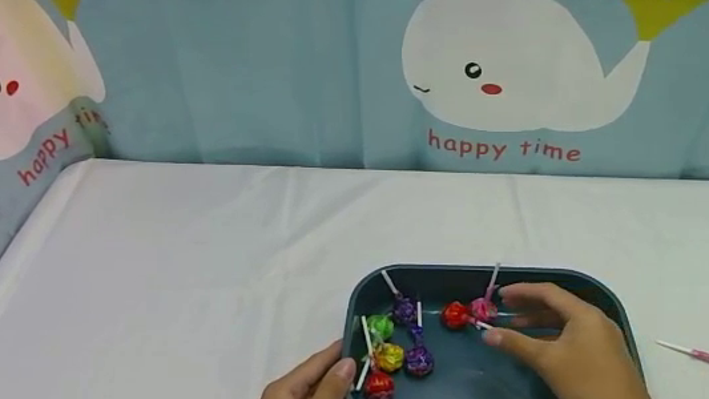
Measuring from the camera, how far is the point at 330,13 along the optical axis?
0.608 metres

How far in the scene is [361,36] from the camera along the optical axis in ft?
2.052

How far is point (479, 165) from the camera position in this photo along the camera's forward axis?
0.767 meters

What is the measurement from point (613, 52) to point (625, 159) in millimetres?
194

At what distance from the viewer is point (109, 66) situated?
69.0cm

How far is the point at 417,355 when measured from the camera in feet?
1.925

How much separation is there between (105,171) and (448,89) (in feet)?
1.472

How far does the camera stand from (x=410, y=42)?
645 mm

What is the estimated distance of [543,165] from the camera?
2.503 feet

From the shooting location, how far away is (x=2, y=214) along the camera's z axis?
716 millimetres

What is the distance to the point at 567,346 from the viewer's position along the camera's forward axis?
47.2cm

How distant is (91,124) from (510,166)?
0.550m

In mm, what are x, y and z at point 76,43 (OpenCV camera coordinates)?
(-309, -192, 676)

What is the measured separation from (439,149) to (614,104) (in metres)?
0.213

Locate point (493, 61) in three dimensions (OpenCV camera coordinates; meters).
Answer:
(0.148, -0.161, 0.634)

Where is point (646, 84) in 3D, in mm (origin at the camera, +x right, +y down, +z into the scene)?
(311, -135, 635)
